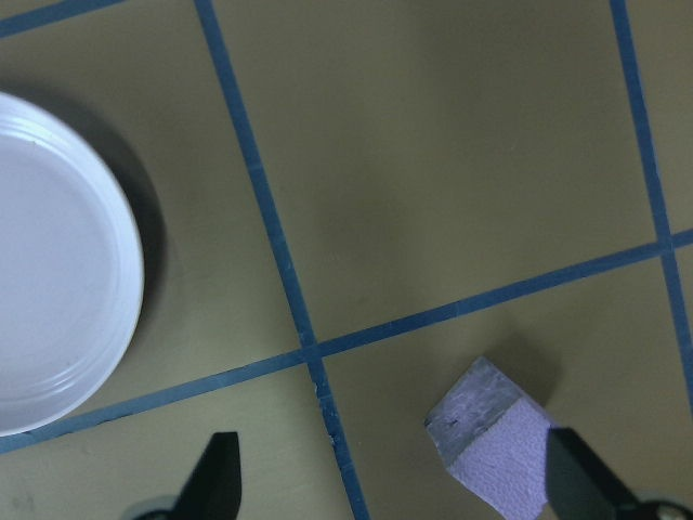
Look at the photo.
Operator: I want to know how far the lavender plate at (53, 302) is from the camera. A rough figure will do. Tell me briefly.
Robot: Roughly 308 mm.
Operator: I want to know how far point (406, 439) is from the camera. A rough figure will do. Tell me briefly.
Robot: Roughly 331 mm.
Operator: I want to know how far the lavender-purple block at (494, 450) is from the camera. A rough figure will do. Tell me briefly.
Robot: Roughly 269 mm.
Operator: I want to know how far point (578, 83) is from the camera. A rough figure will do. Tell me briefly.
Robot: Roughly 309 mm.
Operator: I want to know how far point (544, 367) is from the camera. A rough figure will do. Tell me briefly.
Robot: Roughly 330 mm.
Operator: I want to know how far point (597, 210) is from the camera. A rough figure will do. Tell me briefly.
Robot: Roughly 319 mm.
